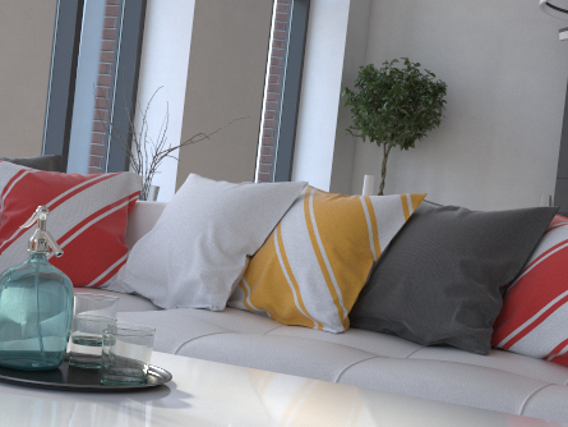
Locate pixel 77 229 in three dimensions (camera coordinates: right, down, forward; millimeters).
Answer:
(-640, 50, 3532)

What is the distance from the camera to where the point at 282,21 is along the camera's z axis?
8952mm

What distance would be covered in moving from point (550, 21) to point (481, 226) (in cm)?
603

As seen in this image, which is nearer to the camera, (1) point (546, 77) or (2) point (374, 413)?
(2) point (374, 413)

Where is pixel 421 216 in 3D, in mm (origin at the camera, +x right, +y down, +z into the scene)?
(391, 9, 3197)

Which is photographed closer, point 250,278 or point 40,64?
point 250,278

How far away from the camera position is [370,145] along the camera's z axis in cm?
928

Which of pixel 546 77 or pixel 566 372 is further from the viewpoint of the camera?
pixel 546 77

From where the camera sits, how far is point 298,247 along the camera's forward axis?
3191mm

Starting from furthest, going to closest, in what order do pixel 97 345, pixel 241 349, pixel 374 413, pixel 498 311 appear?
pixel 498 311 > pixel 241 349 > pixel 97 345 > pixel 374 413

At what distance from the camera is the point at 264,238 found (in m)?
3.33

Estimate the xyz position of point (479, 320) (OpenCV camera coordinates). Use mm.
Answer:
(506, 276, 2908)

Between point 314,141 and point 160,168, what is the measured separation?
7.65 ft

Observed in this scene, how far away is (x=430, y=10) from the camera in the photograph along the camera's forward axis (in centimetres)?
911

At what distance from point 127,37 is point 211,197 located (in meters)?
3.80

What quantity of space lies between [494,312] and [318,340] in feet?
1.59

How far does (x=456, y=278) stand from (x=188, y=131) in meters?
4.16

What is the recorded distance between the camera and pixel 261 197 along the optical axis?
11.1 ft

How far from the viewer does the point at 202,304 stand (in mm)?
3235

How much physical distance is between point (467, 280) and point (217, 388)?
1.26 m

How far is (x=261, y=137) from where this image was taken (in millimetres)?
8823

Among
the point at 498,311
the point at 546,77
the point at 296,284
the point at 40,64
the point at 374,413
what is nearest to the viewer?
the point at 374,413

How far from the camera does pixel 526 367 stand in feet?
9.05
